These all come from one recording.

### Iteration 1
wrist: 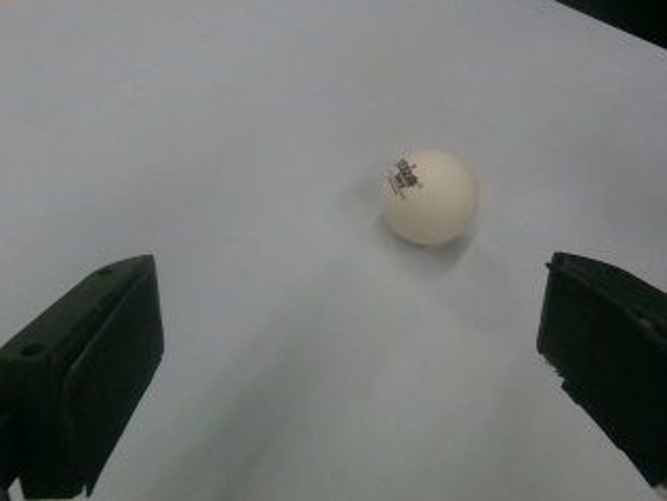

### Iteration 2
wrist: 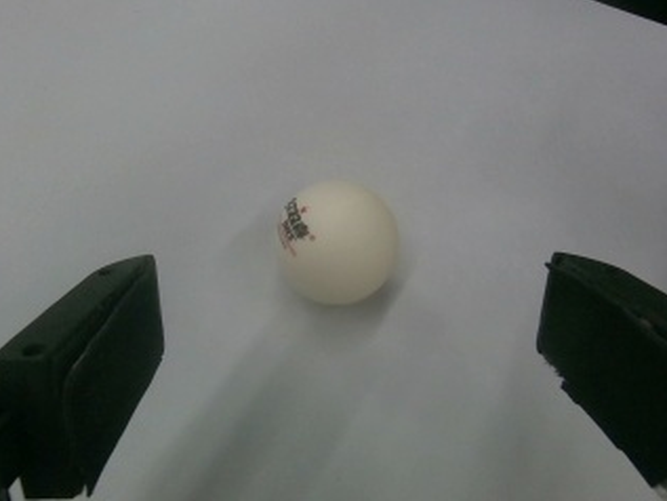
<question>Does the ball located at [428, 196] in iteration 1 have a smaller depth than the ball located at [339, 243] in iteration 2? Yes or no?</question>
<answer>No</answer>
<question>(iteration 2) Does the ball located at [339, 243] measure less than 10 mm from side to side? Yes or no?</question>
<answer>No</answer>
